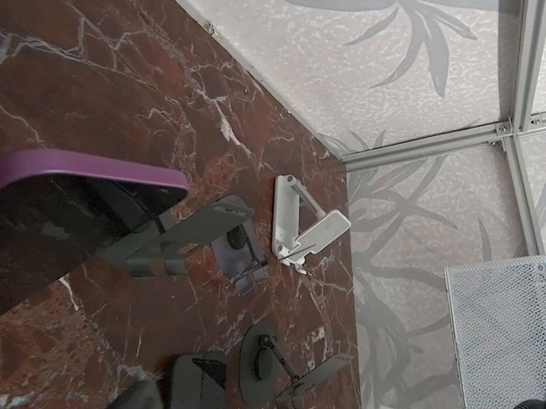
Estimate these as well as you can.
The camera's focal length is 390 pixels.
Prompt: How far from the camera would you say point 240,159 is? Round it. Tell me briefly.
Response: 50 centimetres, roughly.

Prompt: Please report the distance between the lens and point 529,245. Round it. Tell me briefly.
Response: Looks like 67 centimetres.

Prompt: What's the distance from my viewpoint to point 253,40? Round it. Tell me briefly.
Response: 55 centimetres.

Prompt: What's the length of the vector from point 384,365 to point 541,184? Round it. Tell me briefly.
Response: Straight line: 47 centimetres.

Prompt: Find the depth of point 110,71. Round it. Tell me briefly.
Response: Point 110,71 sits about 35 centimetres away.

